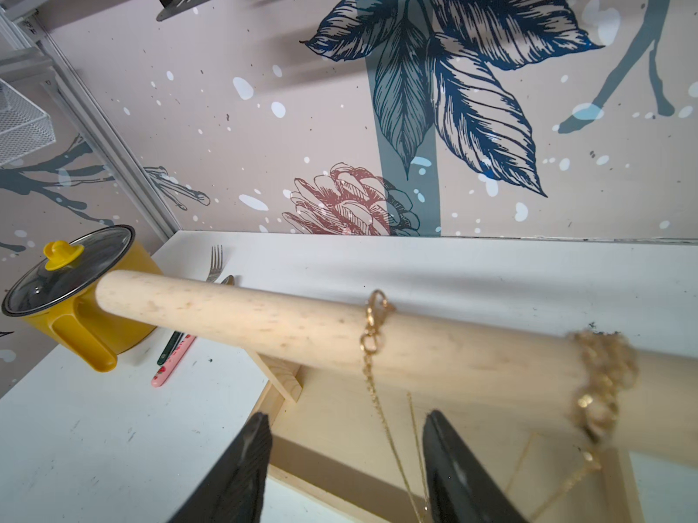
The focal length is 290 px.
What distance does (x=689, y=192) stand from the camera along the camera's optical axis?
0.353 meters

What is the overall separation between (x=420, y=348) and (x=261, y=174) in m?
0.540

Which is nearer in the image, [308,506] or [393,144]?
[308,506]

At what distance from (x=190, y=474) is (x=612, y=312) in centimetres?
47.3

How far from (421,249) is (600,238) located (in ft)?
0.806

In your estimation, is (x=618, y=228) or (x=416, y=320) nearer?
(x=416, y=320)

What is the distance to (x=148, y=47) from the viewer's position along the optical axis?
1.494 ft

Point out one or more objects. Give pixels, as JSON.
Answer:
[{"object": "gold necklace", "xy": [370, 337]}]

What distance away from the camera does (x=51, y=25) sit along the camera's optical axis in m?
0.476

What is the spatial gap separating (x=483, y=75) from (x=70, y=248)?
1.925 feet

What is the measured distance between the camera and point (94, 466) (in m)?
0.330

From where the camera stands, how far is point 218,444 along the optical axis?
1.036ft

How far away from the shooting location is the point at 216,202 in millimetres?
632

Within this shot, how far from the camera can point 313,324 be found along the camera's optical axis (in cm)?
8.0

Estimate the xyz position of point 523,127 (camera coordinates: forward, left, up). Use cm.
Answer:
(37.0, -21.9, 15.7)

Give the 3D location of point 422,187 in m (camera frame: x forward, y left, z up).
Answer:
(0.460, -0.116, 0.109)

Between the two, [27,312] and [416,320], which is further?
[27,312]

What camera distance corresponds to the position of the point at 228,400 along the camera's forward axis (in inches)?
13.77
